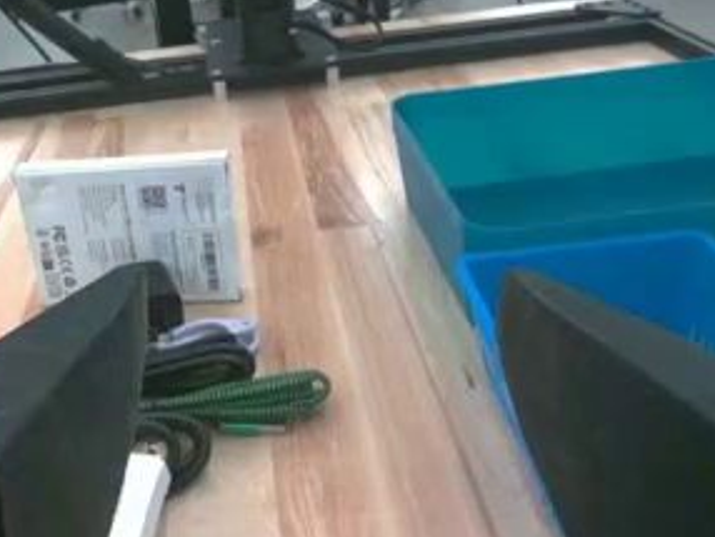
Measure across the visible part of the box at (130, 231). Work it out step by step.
Actual span: about 11.5 cm
Opposite edges: (30, 238), (234, 225)
Span in the image = sqrt((234 - 30)^2 + (238 - 225)^2) = 204 px
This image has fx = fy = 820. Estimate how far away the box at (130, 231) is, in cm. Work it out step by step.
Distance = focal length * actual span / span in the image = 820 * 11.5 / 204 = 46.2 cm
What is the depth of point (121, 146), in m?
0.689
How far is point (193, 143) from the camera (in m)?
0.677
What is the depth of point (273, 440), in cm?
35.4
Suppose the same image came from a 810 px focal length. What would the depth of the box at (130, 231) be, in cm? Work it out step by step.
Distance = focal length * actual span / span in the image = 810 * 11.5 / 204 = 45.7 cm
